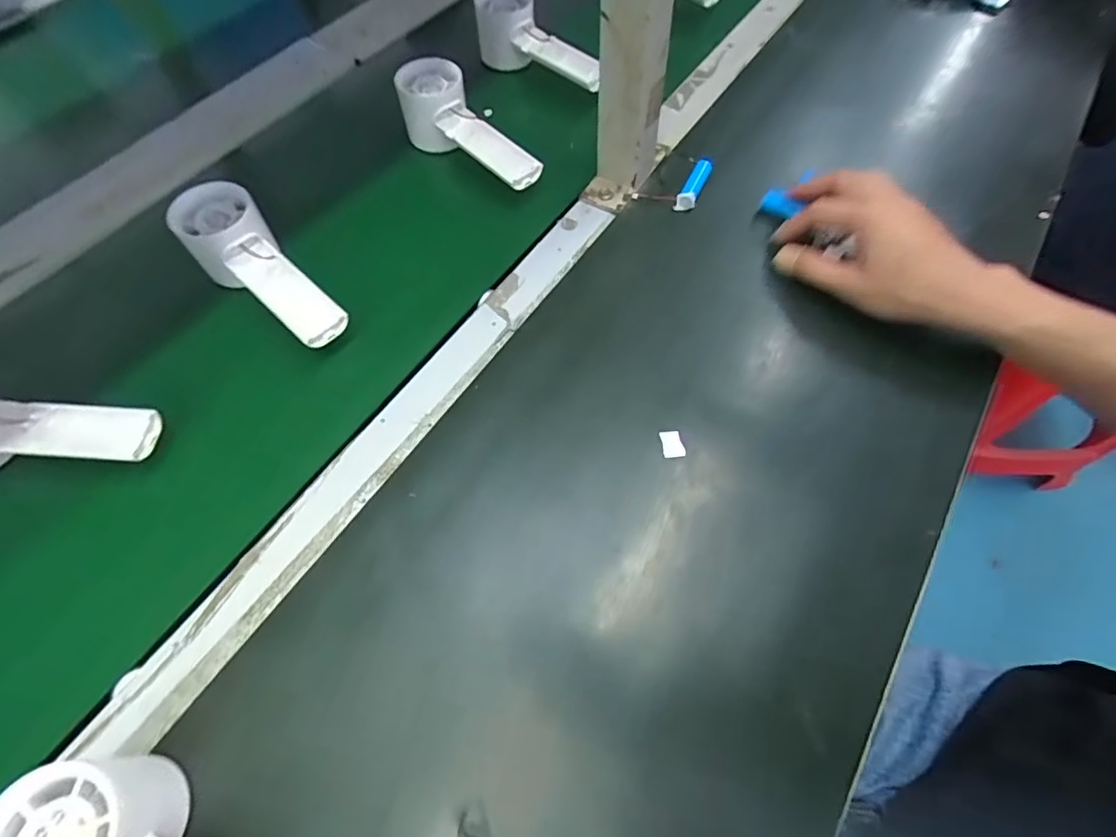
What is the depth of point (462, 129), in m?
0.463
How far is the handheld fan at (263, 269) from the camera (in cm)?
41.0
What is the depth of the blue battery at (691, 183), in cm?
46.8
